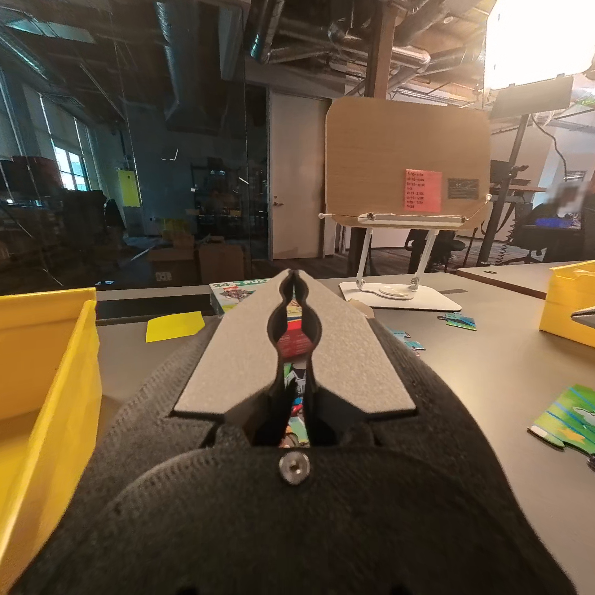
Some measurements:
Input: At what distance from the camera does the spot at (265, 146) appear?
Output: 391.2 cm
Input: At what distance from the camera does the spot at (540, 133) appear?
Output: 480.5 cm
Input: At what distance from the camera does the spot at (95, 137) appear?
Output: 419.5 cm
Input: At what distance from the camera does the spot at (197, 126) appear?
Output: 400.7 cm
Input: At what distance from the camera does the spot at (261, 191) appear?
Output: 412.1 cm
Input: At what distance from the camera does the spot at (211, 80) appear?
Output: 369.1 cm
